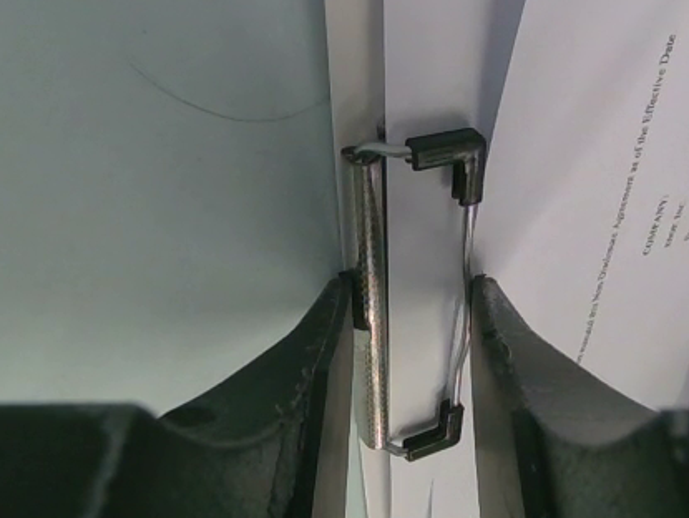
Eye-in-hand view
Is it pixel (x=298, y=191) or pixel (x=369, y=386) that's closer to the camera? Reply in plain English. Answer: Out of pixel (x=298, y=191) and pixel (x=369, y=386), closest to the camera is pixel (x=298, y=191).
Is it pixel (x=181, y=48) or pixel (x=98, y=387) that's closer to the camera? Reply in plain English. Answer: Out of pixel (x=181, y=48) and pixel (x=98, y=387), closest to the camera is pixel (x=181, y=48).
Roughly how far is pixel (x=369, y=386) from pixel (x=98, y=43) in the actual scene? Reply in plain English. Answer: The distance separating pixel (x=369, y=386) and pixel (x=98, y=43) is roughly 9.5 centimetres.
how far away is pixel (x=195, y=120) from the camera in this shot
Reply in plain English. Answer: The z-distance from the camera to pixel (x=195, y=120) is 11.2 centimetres.
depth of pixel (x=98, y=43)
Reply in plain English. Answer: Looking through the camera, pixel (x=98, y=43) is about 9.9 centimetres away.
